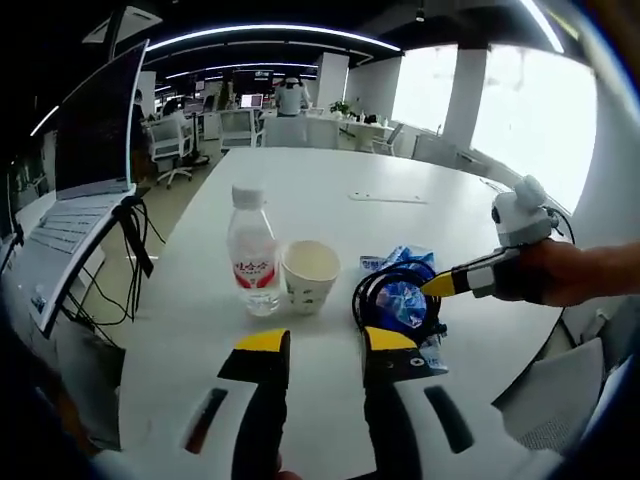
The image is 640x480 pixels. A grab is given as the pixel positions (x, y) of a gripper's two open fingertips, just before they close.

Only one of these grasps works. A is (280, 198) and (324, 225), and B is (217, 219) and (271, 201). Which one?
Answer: B

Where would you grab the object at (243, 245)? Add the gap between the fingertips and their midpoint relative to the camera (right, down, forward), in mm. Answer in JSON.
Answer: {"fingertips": [[221, 213], [272, 222]], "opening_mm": 54, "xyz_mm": [-74, -19, 183]}

